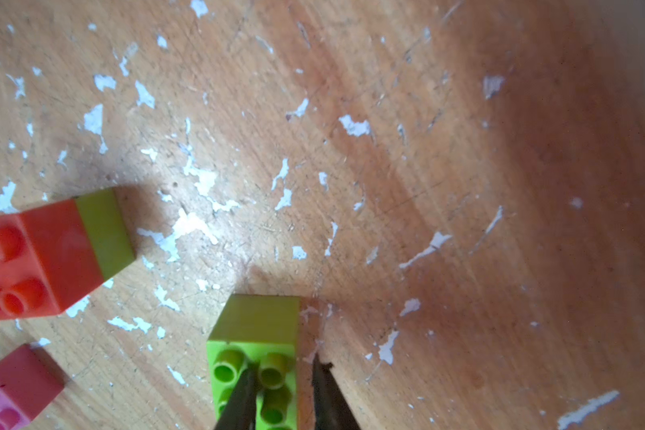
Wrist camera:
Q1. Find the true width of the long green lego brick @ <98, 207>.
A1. 16 millimetres

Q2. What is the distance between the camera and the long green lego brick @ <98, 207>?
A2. 104 millimetres

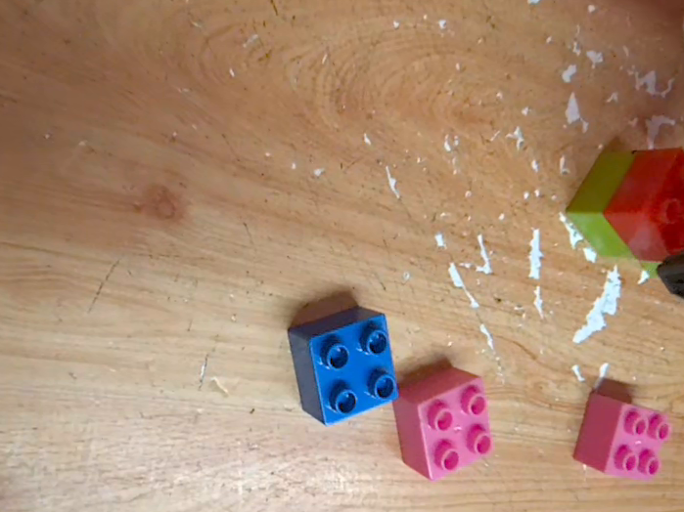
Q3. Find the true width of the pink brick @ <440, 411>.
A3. 36 millimetres

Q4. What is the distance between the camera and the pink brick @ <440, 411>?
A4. 251 millimetres

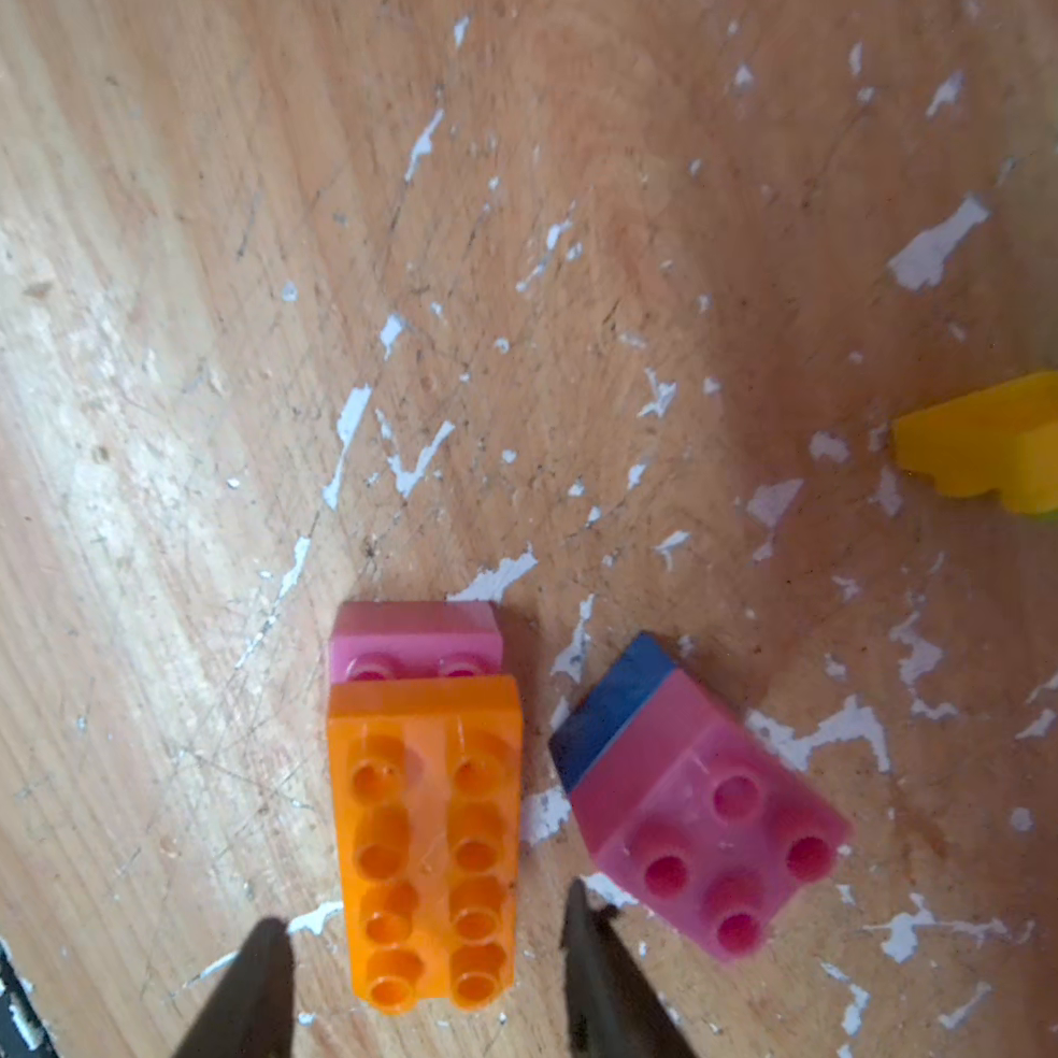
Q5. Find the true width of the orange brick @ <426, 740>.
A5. 29 millimetres

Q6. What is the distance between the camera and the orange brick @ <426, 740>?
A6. 113 millimetres

